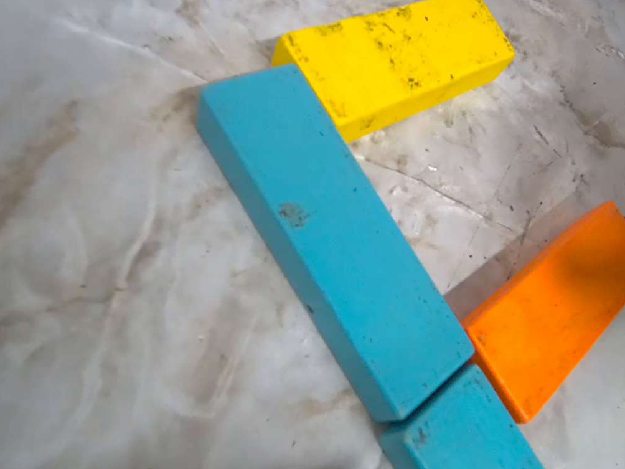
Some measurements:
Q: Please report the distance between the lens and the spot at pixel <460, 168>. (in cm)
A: 14.3 centimetres
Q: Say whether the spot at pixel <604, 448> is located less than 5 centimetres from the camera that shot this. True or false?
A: false
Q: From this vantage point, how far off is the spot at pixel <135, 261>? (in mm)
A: 99 millimetres
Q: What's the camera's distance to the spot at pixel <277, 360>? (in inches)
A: 3.9 inches
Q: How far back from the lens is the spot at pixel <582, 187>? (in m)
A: 0.162 metres
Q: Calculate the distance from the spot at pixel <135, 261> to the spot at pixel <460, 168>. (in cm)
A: 10.4 centimetres
